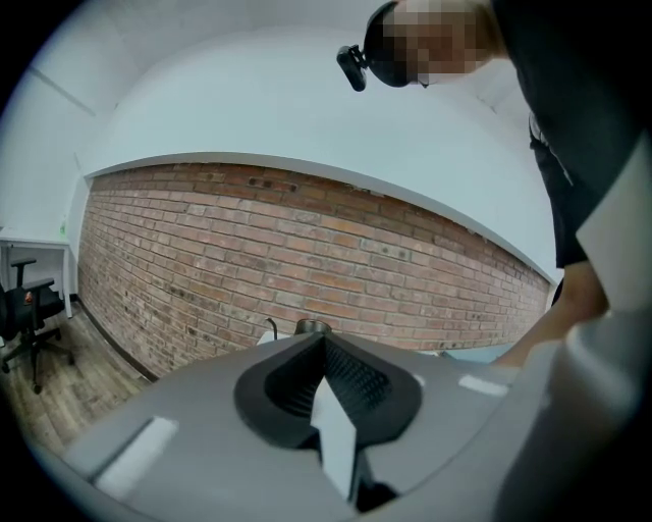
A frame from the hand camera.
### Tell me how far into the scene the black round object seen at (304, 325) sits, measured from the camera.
417 mm.

